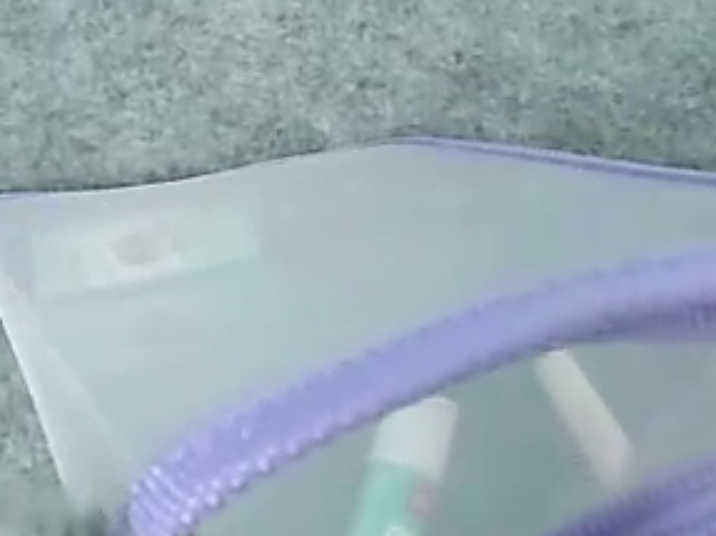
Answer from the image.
the surface at (697, 125) camera depth ... 13.8 inches
the surface at (158, 16) depth from viewpoint ... 13.1 inches
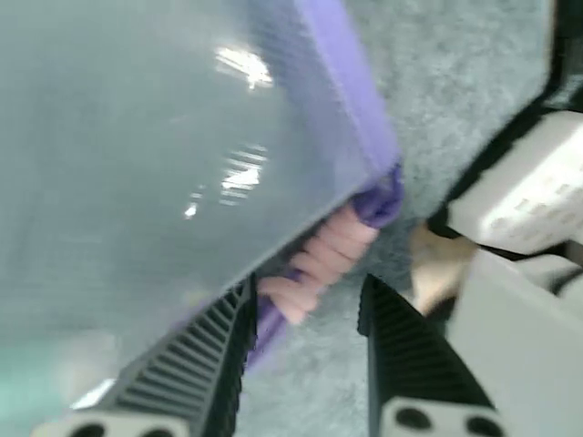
the surface at (255, 233) camera depth ... 5.2 inches
the surface at (296, 49) depth from viewpoint ... 4.5 inches
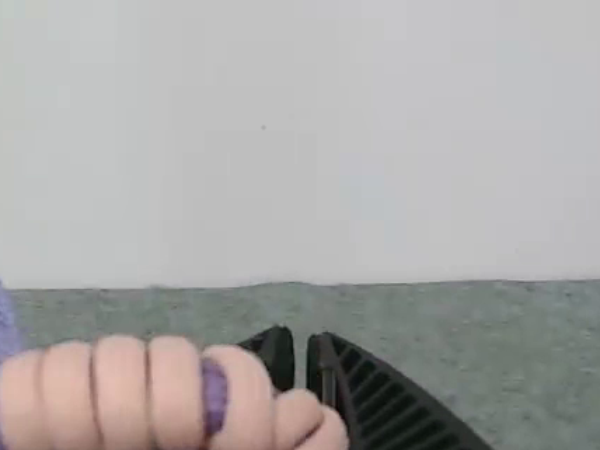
the surface at (513, 261) camera depth ... 21.8 inches
the surface at (412, 97) depth from viewpoint ... 18.7 inches
